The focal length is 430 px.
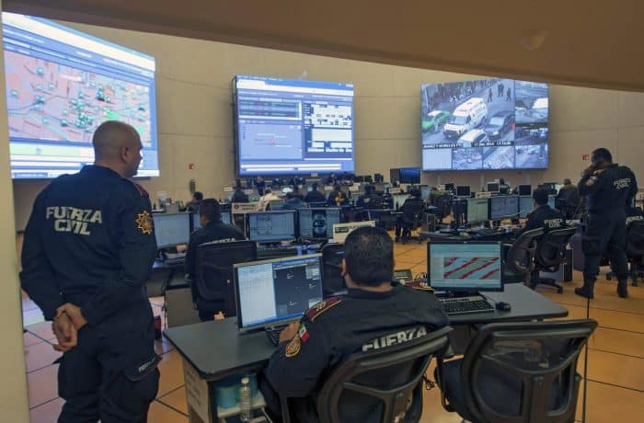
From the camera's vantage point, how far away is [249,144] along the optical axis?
11.7m

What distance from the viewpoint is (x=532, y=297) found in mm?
2732

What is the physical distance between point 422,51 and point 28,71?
5251 mm

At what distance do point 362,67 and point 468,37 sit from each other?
11.3 meters

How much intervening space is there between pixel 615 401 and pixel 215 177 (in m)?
10.2

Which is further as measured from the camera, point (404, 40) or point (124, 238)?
point (404, 40)

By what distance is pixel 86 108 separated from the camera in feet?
22.5

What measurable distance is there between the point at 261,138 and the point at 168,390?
948cm

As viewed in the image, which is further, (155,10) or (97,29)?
(97,29)

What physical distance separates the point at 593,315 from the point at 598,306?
37cm

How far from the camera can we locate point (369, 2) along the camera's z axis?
8.39ft

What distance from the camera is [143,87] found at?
8.52 m

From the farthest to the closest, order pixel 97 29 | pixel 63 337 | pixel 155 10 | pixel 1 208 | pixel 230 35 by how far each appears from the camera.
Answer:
1. pixel 97 29
2. pixel 230 35
3. pixel 155 10
4. pixel 63 337
5. pixel 1 208

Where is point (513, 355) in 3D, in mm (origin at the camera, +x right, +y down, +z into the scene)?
(759, 570, 1695)

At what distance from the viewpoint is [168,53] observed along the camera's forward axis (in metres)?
10.3

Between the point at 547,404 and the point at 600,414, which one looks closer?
the point at 547,404

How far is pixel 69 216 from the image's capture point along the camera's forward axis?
1.75m

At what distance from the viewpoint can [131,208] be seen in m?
1.80

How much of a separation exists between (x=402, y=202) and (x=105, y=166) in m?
7.77

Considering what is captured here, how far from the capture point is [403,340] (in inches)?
59.0

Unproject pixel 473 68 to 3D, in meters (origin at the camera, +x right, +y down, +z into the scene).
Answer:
(1.44, -1.36, 4.09)

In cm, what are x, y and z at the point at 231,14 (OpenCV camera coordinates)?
(-55, -119, 258)

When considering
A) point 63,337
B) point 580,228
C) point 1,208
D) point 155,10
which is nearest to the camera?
point 1,208
